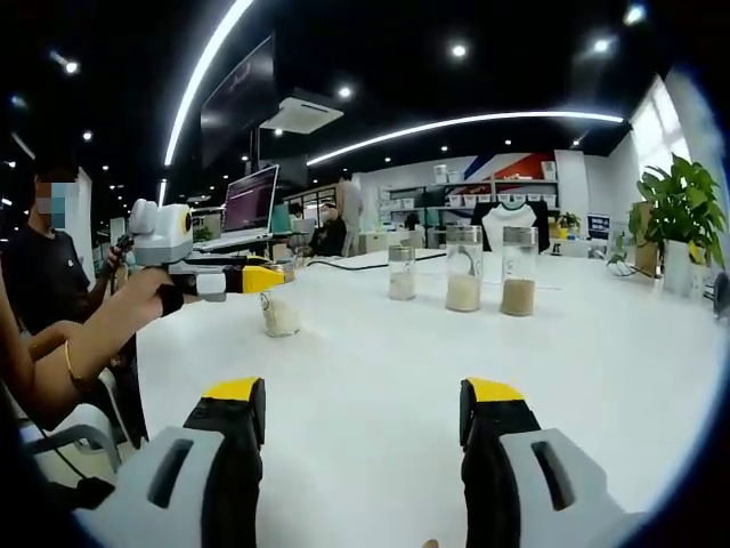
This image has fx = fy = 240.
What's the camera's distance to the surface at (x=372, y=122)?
About 374 cm from the camera.

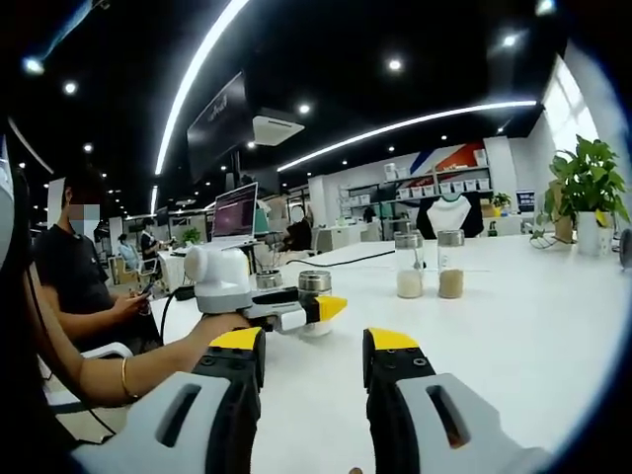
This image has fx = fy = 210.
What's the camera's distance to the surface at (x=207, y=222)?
About 505 cm from the camera.

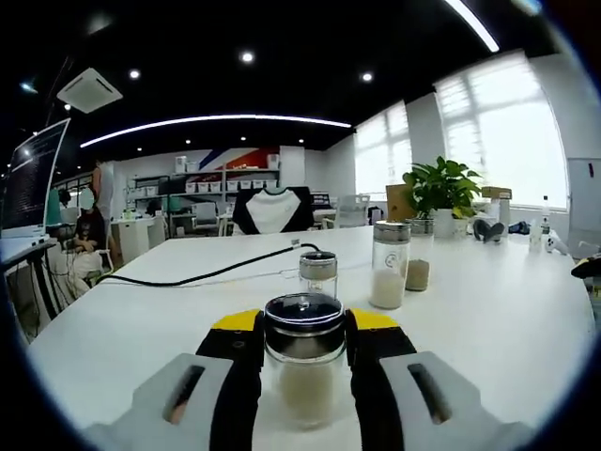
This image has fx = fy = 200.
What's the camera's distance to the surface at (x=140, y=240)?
About 223 cm from the camera.

